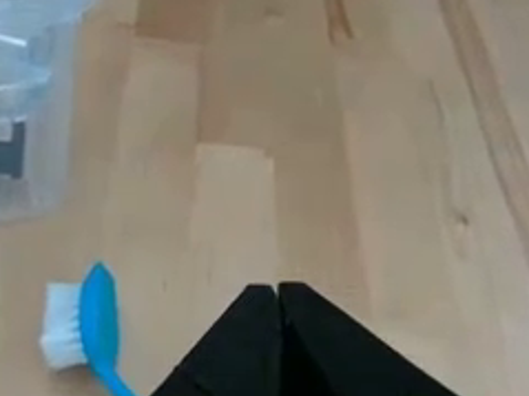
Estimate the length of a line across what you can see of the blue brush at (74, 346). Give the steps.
Actual span: about 3.5 cm
Edge pixels: (42, 353), (118, 338)
Apparent span = sqrt((118 - 42)^2 + (353 - 338)^2) = 77 px
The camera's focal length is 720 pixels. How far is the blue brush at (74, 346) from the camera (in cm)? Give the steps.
Distance from the camera = focal length * actual span / apparent span = 720 * 3.5 / 77 = 32.7 cm
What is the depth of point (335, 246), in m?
0.40
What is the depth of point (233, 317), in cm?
9.3
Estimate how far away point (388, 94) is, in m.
0.50
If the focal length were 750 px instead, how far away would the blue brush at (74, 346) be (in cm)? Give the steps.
Distance from the camera = focal length * actual span / apparent span = 750 * 3.5 / 77 = 34.1 cm
